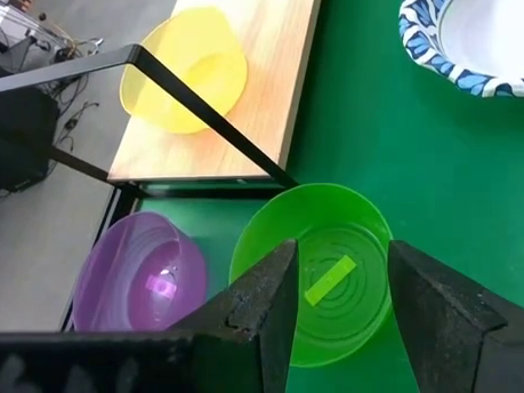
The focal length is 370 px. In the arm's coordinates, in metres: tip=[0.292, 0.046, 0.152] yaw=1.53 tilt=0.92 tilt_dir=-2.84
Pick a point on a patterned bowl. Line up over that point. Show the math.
Patterned bowl: at (516, 38)
Where the gripper would land: (425, 329)
Offset right in the picture ≈ 0.102 m
Offset up in the picture ≈ 0.204 m
Picture right, in the arm's axes = (cos(yaw), sin(yaw)) = (cos(1.53), sin(1.53)) = (0.041, 0.999)
Picture up, in the arm's axes = (-sin(yaw), cos(yaw)) = (-0.999, 0.041)
Move = offset right * picture right + offset up * picture up = 0.102 * (0.041, 0.999) + 0.204 * (-0.999, 0.041) = (-0.200, 0.110) m
Target = tip + move = (0.292, 0.046) + (-0.200, 0.110) = (0.092, 0.156) m
Length of the move = sqrt((-0.200)^2 + 0.110^2) = 0.228 m
Lined up before moving (within 0.02 m)? 0.228 >= 0.02, so no
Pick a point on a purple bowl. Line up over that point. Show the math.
Purple bowl: at (140, 286)
Where the gripper would land: (425, 329)
Offset right in the picture ≈ -0.254 m
Offset up in the picture ≈ 0.052 m
Picture right, in the arm's axes = (cos(yaw), sin(yaw)) = (cos(1.53), sin(1.53)) = (0.041, 0.999)
Picture up, in the arm's axes = (-sin(yaw), cos(yaw)) = (-0.999, 0.041)
Move = offset right * picture right + offset up * picture up = -0.254 * (0.041, 0.999) + 0.052 * (-0.999, 0.041) = (-0.062, -0.252) m
Target = tip + move = (0.292, 0.046) + (-0.062, -0.252) = (0.230, -0.206) m
Length of the move = sqrt((-0.062)^2 + (-0.252)^2) = 0.260 m
Lined up before moving (within 0.02 m)? 0.260 >= 0.02, so no
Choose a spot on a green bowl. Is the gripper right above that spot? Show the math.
Green bowl: at (321, 215)
Where the gripper would land: (425, 329)
Offset right in the picture ≈ -0.064 m
Offset up in the picture ≈ 0.084 m
Picture right, in the arm's axes = (cos(yaw), sin(yaw)) = (cos(1.53), sin(1.53)) = (0.041, 0.999)
Picture up, in the arm's axes = (-sin(yaw), cos(yaw)) = (-0.999, 0.041)
Move = offset right * picture right + offset up * picture up = -0.064 * (0.041, 0.999) + 0.084 * (-0.999, 0.041) = (-0.087, -0.060) m
Target = tip + move = (0.292, 0.046) + (-0.087, -0.060) = (0.205, -0.014) m
Length of the move = sqrt((-0.087)^2 + (-0.060)^2) = 0.106 m
Lined up (within 0.02 m)? 0.106 >= 0.02, so no
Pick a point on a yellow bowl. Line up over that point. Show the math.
Yellow bowl: at (194, 43)
Where the gripper would land: (425, 329)
Offset right in the picture ≈ -0.172 m
Offset up in the picture ≈ 0.265 m
Picture right, in the arm's axes = (cos(yaw), sin(yaw)) = (cos(1.53), sin(1.53)) = (0.041, 0.999)
Picture up, in the arm's axes = (-sin(yaw), cos(yaw)) = (-0.999, 0.041)
Move = offset right * picture right + offset up * picture up = -0.172 * (0.041, 0.999) + 0.265 * (-0.999, 0.041) = (-0.272, -0.161) m
Target = tip + move = (0.292, 0.046) + (-0.272, -0.161) = (0.020, -0.115) m
Length of the move = sqrt((-0.272)^2 + (-0.161)^2) = 0.316 m
Lined up before moving (within 0.02 m)? 0.316 >= 0.02, so no
